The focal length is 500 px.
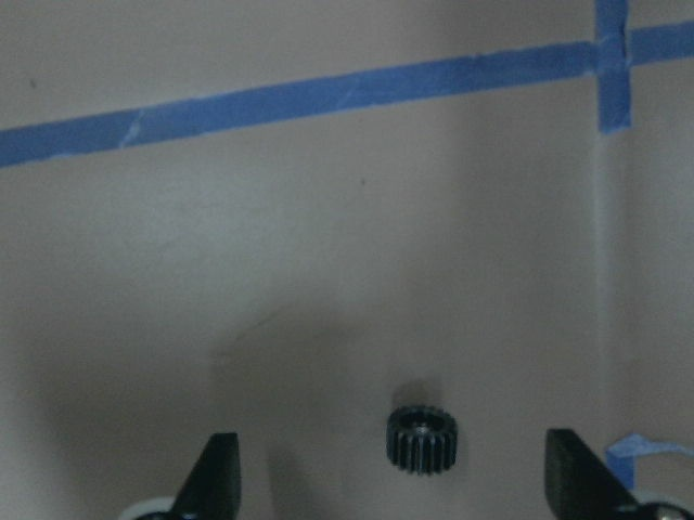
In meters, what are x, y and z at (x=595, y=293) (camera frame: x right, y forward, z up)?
(0.079, 0.161, -0.010)

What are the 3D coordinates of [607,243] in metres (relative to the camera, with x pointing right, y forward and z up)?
(0.081, 0.158, 0.006)

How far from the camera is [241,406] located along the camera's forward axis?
163 millimetres

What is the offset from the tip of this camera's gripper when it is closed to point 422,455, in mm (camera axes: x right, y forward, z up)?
(9, -8, -1)

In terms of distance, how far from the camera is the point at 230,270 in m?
0.153

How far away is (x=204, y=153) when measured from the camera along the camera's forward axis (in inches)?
5.74

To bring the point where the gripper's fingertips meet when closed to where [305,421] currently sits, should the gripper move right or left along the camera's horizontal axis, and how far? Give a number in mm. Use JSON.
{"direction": "left", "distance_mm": 27}

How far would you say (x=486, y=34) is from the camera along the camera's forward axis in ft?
0.468

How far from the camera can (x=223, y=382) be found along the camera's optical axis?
6.34 inches

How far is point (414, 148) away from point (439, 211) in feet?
0.067

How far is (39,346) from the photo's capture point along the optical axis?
15.5 centimetres

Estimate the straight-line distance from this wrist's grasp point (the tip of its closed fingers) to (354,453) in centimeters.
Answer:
1.5

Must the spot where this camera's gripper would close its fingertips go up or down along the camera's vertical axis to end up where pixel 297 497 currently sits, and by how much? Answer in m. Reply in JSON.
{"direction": "down", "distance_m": 0.023}

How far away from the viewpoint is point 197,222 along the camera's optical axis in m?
0.150

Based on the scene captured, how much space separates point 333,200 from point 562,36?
0.265 feet

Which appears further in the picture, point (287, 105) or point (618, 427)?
point (618, 427)

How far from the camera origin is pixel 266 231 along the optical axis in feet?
0.497

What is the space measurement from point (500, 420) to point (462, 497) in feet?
0.102

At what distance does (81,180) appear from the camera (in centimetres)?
14.6

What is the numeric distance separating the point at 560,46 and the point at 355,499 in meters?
0.158

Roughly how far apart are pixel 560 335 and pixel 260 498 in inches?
4.48

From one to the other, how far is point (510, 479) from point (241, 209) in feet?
0.421

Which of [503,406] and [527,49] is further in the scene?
[503,406]

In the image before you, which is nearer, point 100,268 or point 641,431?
point 100,268

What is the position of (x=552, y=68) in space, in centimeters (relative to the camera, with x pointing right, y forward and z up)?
(5.9, 14.6, 5.6)
